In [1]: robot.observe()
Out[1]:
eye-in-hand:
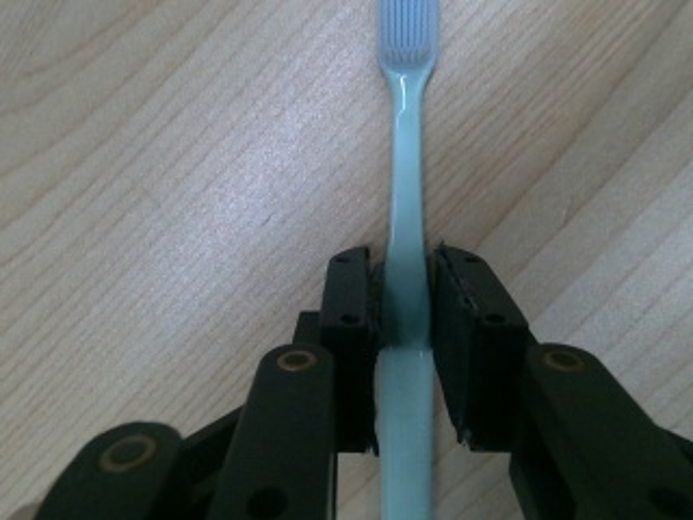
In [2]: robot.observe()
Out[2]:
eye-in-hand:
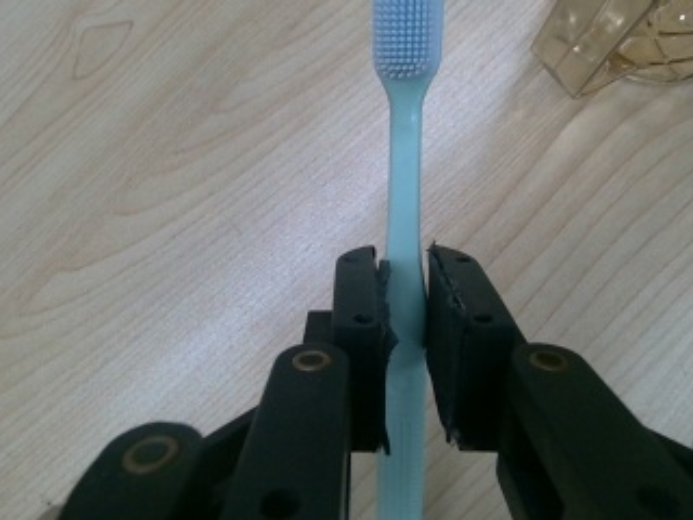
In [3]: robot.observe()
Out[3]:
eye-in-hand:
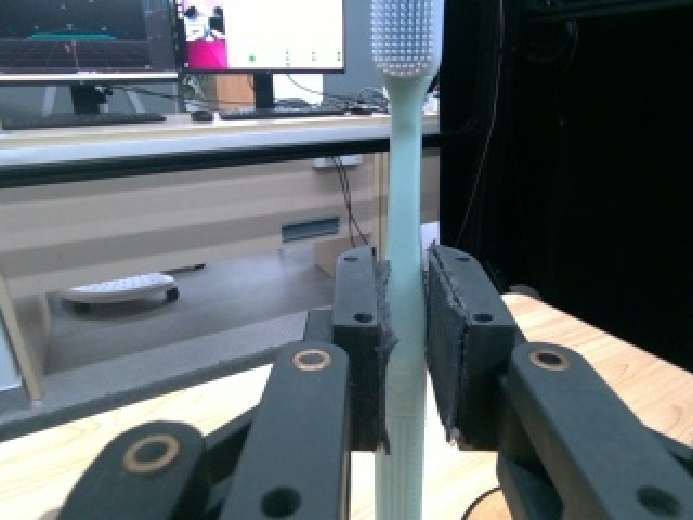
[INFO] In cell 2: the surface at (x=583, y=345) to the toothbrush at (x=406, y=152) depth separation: 6.6 centimetres
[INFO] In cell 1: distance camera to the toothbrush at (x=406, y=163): 10.1 centimetres
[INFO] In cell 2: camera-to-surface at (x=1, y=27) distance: 18.5 centimetres
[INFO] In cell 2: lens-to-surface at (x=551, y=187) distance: 16.8 centimetres
